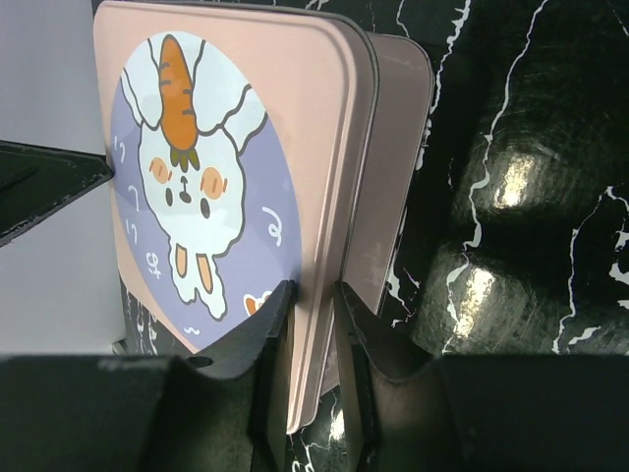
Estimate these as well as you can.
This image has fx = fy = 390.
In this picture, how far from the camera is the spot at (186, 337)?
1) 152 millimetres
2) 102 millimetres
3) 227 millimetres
3
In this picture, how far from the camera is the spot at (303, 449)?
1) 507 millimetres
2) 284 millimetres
2
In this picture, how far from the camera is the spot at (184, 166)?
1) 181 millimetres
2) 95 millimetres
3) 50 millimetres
1
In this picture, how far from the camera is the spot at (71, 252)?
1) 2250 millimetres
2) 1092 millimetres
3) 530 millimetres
3
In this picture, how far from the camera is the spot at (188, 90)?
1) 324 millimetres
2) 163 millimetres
2
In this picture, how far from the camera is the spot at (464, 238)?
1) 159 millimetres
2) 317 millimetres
1
